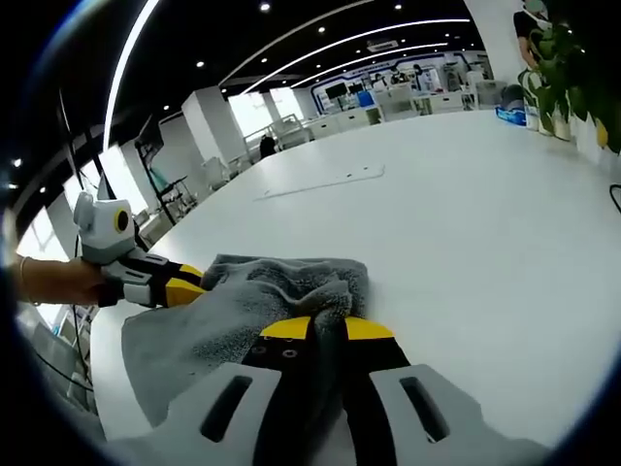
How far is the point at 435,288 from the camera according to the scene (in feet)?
0.405

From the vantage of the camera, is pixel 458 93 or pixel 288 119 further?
pixel 288 119

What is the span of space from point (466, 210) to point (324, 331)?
0.587 feet

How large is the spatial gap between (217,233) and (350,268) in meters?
0.323

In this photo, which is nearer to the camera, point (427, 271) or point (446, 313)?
point (446, 313)

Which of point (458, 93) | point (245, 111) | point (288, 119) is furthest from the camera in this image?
point (245, 111)

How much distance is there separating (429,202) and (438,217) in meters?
0.032

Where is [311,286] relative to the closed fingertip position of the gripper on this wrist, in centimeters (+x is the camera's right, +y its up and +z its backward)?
(-1.7, 1.5, -0.5)

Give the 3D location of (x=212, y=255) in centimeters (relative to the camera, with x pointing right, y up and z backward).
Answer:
(-17.3, -4.8, -29.4)

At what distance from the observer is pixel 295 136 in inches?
105.52

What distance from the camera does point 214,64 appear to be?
2.752 m

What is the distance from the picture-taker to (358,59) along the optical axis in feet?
15.623

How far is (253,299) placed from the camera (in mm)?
134

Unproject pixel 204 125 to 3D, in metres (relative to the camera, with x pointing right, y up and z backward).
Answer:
(-2.499, 2.137, -3.492)

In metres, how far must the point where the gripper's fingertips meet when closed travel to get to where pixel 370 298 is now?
0.028

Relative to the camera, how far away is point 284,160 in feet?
2.456

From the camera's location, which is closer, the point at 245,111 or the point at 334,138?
the point at 334,138

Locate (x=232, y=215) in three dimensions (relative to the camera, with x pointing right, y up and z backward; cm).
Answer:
(-20.0, 2.4, -43.2)

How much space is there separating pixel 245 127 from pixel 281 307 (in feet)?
19.133

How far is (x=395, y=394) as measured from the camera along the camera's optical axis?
0.044 meters

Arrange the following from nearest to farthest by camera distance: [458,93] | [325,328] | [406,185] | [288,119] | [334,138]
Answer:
[325,328] < [406,185] < [334,138] < [458,93] < [288,119]

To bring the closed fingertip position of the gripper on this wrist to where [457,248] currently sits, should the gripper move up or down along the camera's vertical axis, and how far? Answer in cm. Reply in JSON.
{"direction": "up", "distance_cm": 3.7}

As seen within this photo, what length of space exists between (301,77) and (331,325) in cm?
733.2

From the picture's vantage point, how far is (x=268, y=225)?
30.9 cm

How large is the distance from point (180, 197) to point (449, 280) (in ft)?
8.378

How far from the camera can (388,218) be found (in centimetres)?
21.3

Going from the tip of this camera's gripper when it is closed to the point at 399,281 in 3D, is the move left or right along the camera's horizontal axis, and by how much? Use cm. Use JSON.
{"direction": "right", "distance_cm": 4.7}
